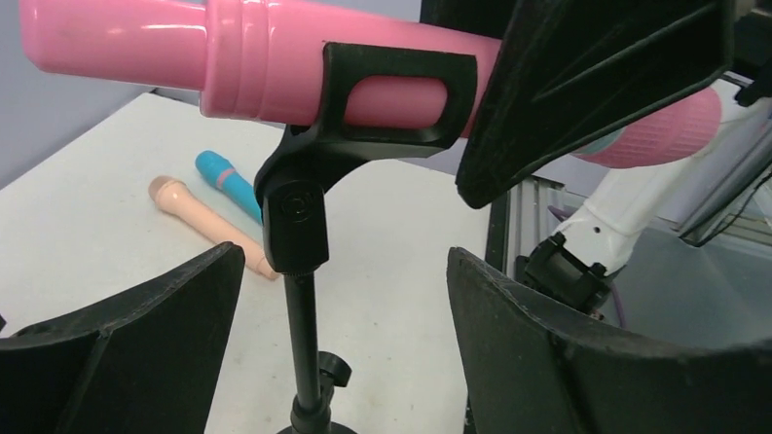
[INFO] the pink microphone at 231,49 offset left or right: 2.3 cm to the left.
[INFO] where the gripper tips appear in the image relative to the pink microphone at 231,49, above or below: Below.
